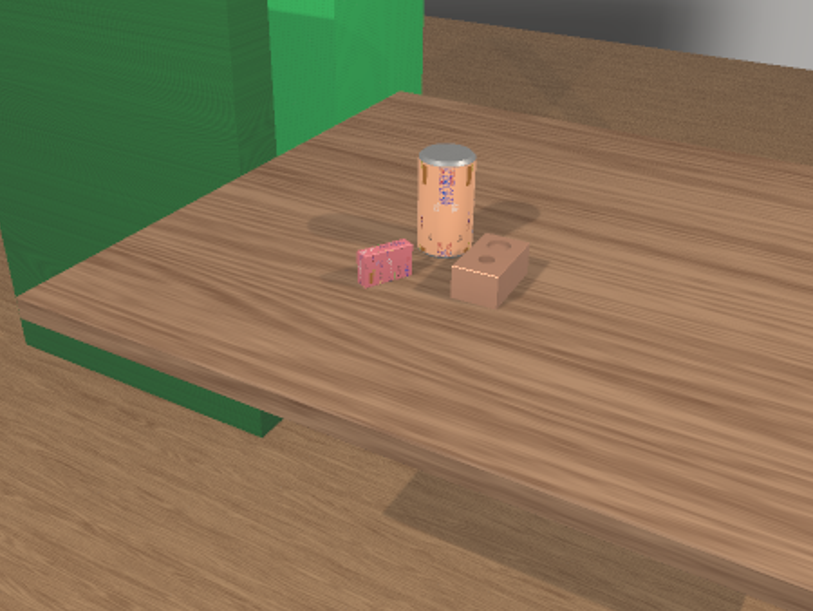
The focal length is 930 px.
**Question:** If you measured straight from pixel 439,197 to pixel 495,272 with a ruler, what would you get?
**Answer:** 0.124 m

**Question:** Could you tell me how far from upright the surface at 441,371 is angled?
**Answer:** 90°

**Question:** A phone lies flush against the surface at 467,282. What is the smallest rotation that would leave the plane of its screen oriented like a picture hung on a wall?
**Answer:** 0°

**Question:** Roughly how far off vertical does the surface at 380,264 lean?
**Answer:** 0°

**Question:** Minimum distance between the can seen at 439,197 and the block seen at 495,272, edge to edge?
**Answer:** 0.027 m

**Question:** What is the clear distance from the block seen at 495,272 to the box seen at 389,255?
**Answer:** 0.060 m

